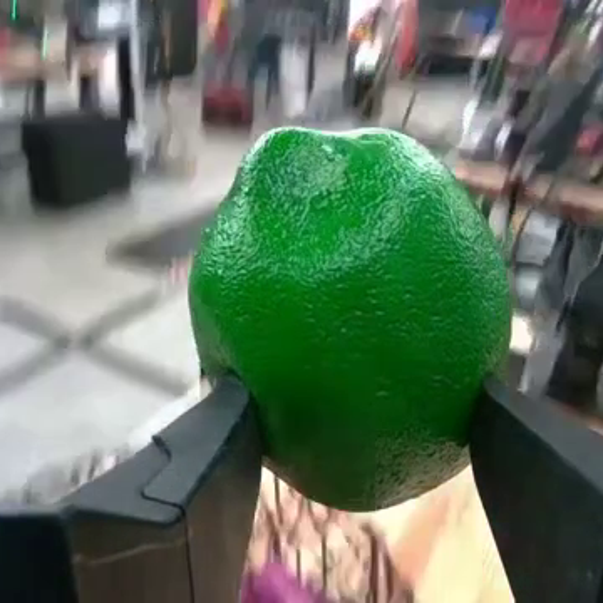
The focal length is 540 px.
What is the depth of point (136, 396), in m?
2.000
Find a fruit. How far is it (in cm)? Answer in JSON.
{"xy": [349, 285], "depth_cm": 8.9}
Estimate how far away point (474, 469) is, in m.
0.097
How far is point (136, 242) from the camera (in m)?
3.213
